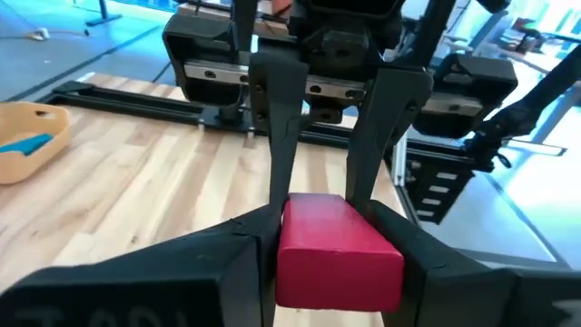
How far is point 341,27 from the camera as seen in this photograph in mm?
153

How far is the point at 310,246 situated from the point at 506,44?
3.881 m

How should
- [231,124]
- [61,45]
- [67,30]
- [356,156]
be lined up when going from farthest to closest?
[67,30] → [61,45] → [231,124] → [356,156]

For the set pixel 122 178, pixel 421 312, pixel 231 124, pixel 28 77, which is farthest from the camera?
pixel 28 77

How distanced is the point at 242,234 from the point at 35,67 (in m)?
3.409

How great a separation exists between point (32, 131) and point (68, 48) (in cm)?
325.2

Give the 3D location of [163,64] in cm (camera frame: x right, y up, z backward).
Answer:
(-134.5, 105.4, -303.6)

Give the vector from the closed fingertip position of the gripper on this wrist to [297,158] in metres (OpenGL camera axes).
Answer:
(-0.002, 0.036, -0.508)

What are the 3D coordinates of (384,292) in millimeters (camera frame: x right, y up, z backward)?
(22, -30, -69)

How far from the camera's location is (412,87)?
0.480 ft

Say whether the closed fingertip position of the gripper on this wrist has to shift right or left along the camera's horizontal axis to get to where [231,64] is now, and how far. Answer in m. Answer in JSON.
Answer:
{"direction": "left", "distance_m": 0.046}

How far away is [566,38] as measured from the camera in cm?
277.3

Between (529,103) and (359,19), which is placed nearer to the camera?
(359,19)

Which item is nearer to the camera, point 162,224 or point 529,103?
point 162,224

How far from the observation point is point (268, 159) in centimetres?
59.5

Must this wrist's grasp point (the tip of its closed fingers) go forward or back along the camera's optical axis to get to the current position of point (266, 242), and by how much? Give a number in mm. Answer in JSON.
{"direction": "back", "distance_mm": 35}

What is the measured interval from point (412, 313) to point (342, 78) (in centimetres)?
13.0

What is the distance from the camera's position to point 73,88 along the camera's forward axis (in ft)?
2.123

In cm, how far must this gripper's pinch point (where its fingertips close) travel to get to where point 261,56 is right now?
8.3

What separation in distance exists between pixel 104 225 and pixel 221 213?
0.517 feet

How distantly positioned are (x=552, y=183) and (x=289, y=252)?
3.100m

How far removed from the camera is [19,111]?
497 mm

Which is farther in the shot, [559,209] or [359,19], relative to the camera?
[559,209]

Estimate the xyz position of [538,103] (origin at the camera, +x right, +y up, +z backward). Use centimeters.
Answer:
(61.9, 16.0, -73.4)

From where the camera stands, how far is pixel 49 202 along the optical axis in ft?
1.352

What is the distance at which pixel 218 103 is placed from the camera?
0.192 meters

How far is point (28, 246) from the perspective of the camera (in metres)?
0.354
